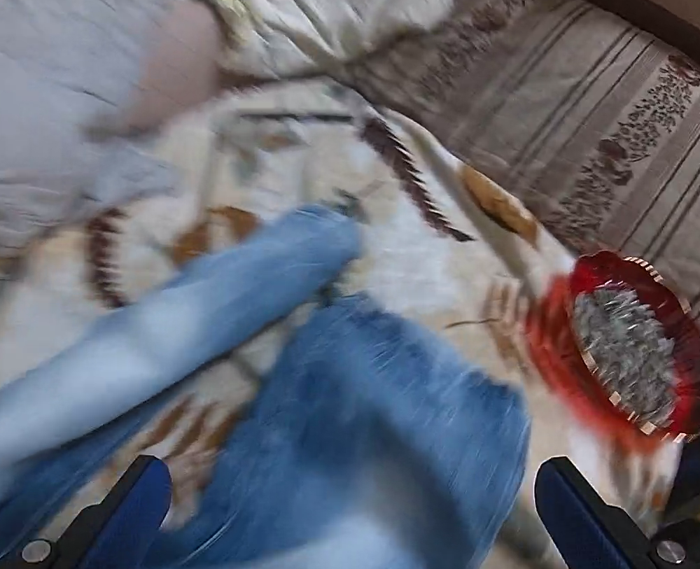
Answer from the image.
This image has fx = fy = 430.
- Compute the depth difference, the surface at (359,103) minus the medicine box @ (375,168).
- Not in the image.
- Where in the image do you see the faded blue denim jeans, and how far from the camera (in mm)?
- (281,485), 228mm
